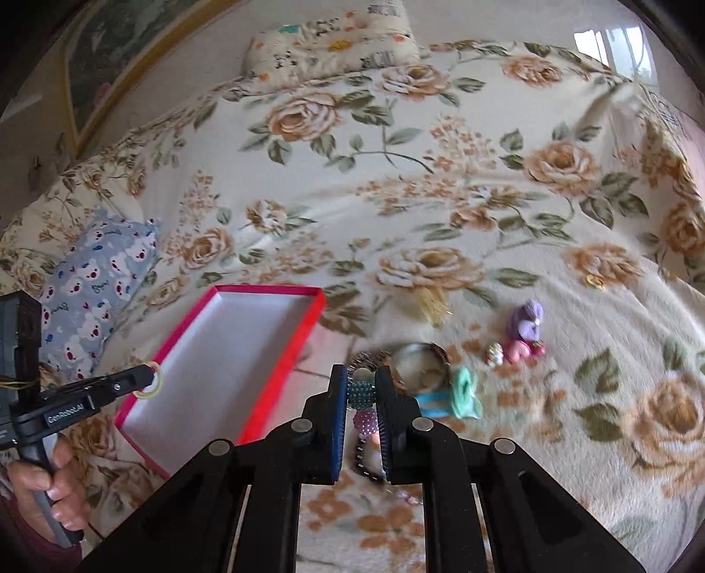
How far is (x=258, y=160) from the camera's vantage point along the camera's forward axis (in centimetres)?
53.0

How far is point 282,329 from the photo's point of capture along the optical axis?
1.110ft

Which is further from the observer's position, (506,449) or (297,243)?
(297,243)

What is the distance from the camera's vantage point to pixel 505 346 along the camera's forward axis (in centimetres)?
22.9

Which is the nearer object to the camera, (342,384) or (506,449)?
(506,449)

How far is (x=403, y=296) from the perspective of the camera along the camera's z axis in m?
0.331

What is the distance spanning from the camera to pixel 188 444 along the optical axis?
226mm

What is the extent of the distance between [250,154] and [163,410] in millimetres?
547

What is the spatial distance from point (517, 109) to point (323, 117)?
0.424 metres

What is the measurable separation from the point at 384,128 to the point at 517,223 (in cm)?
32.6

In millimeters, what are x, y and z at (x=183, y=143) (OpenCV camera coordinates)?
(-468, -424, 525)

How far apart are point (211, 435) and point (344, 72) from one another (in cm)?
71.3

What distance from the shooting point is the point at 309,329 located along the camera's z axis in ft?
1.041

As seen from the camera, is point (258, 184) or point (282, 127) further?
point (258, 184)

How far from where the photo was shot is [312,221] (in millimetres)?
564

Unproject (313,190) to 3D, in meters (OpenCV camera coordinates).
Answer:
(-0.096, -0.243, 0.550)

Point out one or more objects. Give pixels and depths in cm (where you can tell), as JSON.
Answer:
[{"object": "ring", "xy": [153, 386]}, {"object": "bead string", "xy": [366, 419]}, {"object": "box", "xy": [220, 353], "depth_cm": 32.8}]

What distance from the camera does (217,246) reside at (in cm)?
59.2
